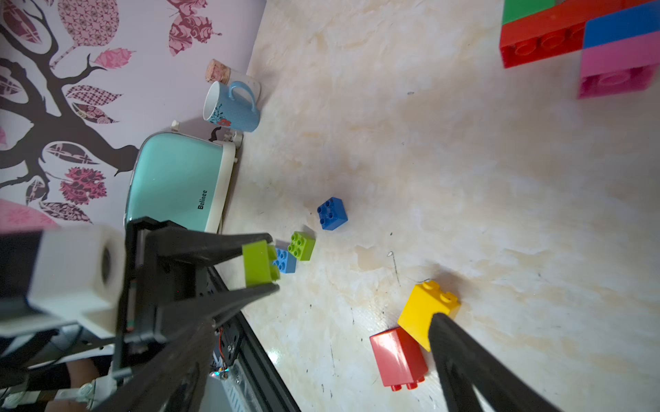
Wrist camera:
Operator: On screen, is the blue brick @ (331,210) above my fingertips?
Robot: yes
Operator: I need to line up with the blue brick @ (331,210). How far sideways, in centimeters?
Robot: 1.1 cm to the right
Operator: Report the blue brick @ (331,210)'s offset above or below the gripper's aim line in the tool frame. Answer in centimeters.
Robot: 6.5 cm down
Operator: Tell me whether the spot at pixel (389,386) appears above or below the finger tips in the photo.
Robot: below
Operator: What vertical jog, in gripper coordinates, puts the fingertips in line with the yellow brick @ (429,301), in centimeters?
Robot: 7.2 cm down
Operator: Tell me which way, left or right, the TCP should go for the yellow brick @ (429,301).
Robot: right
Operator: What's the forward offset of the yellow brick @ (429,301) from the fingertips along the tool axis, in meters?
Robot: 0.077 m
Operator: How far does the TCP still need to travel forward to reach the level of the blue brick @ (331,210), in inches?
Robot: 8.2 in
